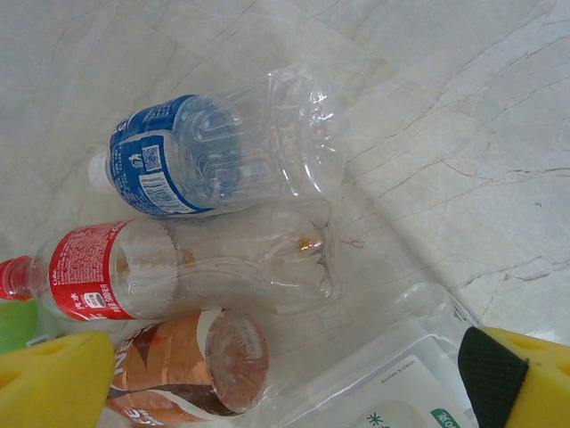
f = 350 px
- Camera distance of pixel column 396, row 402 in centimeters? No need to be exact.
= 15
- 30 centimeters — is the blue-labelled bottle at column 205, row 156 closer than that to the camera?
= Yep
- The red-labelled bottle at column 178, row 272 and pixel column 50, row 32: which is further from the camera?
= pixel column 50, row 32
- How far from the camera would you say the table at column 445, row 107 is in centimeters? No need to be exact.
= 19
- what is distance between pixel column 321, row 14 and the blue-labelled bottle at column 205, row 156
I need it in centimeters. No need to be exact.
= 12
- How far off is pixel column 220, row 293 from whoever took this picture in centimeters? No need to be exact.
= 19
